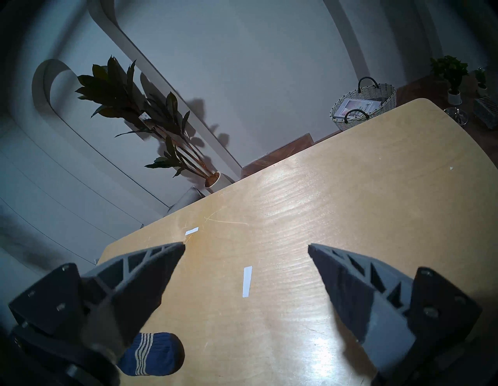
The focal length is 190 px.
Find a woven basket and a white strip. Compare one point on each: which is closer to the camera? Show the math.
Woven basket: pixel (382, 93), depth ~ 102.0 cm
White strip: pixel (248, 271), depth ~ 27.8 cm
Depths: 27.8 < 102.0
Closer to the camera: white strip
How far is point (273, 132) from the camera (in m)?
1.808
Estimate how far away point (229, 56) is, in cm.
136.8
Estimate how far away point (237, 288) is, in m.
0.269
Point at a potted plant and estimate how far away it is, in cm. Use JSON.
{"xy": [154, 117], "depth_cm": 143.5}
